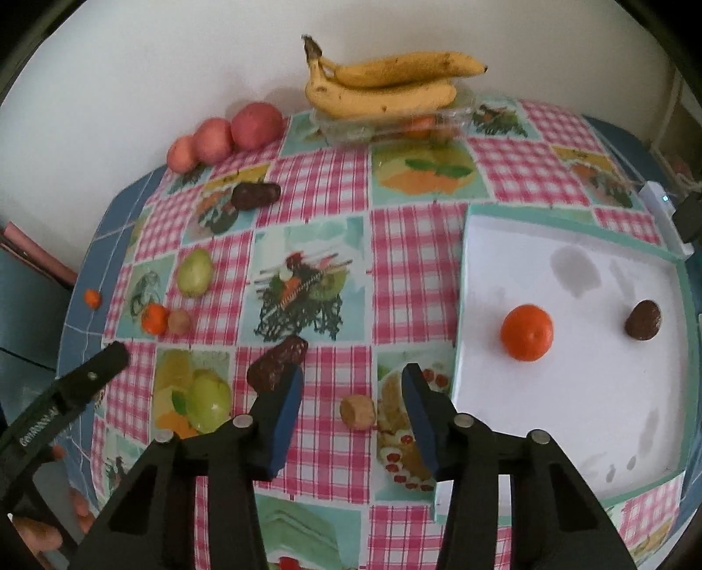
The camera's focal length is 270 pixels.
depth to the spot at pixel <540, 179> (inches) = 8.4
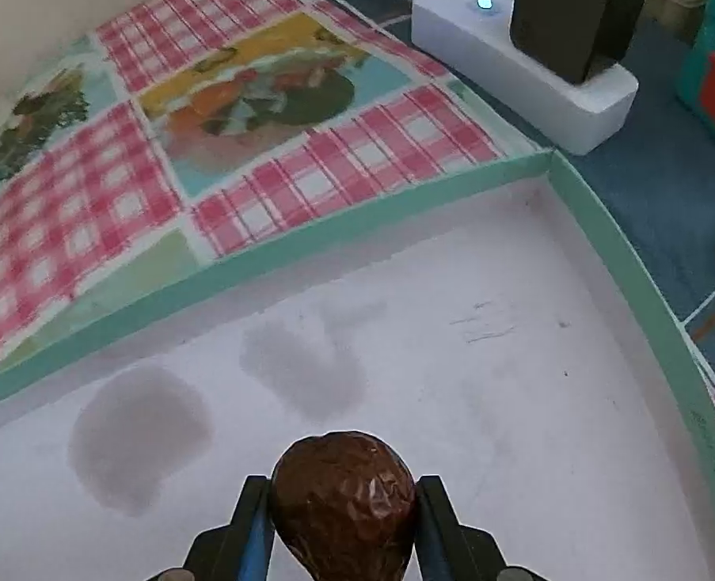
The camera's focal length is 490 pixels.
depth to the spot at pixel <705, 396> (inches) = 4.7
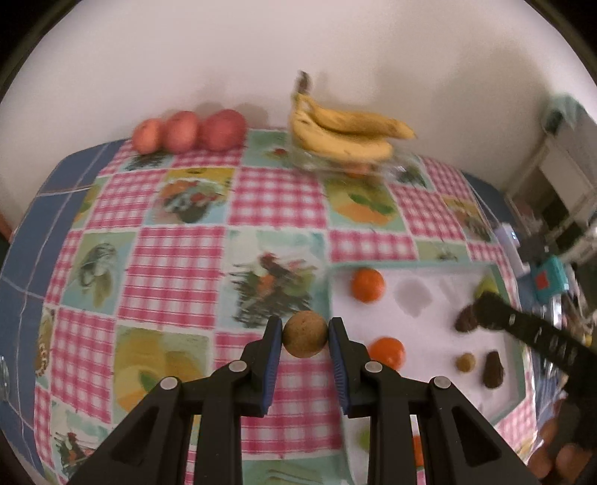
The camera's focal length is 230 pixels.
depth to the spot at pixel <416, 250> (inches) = 11.3
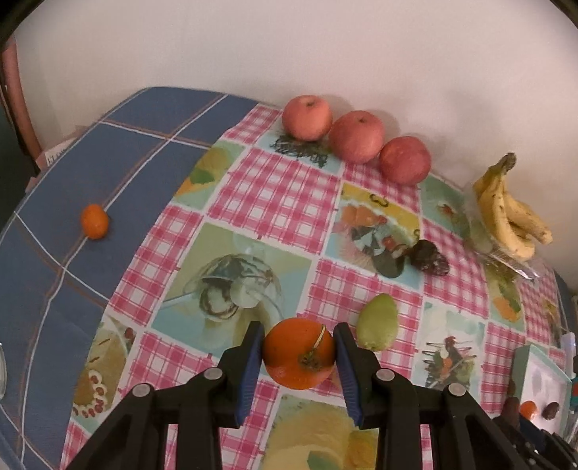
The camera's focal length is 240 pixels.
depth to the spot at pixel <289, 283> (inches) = 8.6
